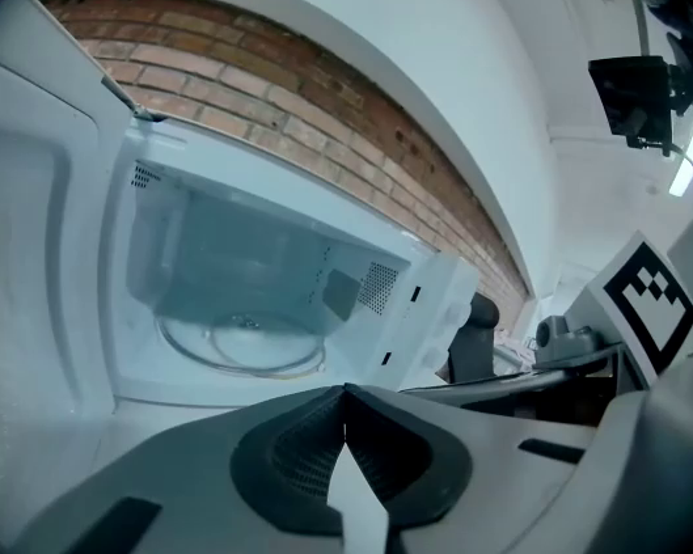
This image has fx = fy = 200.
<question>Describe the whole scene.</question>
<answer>A white microwave stands open and empty in front of a brick wall, with a glass turntable inside. The dark-tipped jaws of a gripper are at the bottom of the view. On the right are a black-and-white marker, some dark equipment and a bright ceiling light.</answer>
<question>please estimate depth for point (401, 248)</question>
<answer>8.6 inches</answer>
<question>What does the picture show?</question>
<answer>A wide-angle view from a gripper facing an open, empty white microwave near a brick wall.</answer>
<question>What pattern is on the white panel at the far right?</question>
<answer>A black-and-white square marker pattern</answer>
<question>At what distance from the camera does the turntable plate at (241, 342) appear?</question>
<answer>10.1 inches</answer>
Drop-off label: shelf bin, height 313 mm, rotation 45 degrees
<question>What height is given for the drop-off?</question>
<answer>313 mm</answer>
